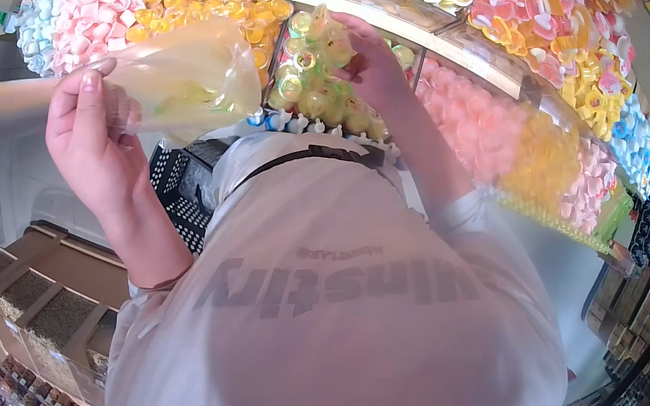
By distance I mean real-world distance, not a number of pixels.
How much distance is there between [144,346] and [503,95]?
85.6 cm

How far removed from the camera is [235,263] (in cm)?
23.9

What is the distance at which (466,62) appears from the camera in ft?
1.87

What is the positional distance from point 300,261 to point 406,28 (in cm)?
57.3

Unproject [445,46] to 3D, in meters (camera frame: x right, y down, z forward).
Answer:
(0.283, -0.359, 0.558)

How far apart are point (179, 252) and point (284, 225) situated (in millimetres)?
146

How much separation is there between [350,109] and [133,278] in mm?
516

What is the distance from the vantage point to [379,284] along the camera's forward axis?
0.23m

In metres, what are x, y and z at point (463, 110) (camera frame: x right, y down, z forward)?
(0.300, -0.198, 0.552)

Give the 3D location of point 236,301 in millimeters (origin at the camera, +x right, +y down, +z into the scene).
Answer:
(-68, 77, 211)

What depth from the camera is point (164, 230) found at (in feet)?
0.90

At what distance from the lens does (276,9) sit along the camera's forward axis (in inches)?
18.89

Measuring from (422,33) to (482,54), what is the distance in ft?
0.54

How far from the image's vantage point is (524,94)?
63.0cm

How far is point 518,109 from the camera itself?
58.1 centimetres

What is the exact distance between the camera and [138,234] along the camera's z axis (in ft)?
0.75

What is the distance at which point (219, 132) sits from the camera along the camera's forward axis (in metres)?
1.24
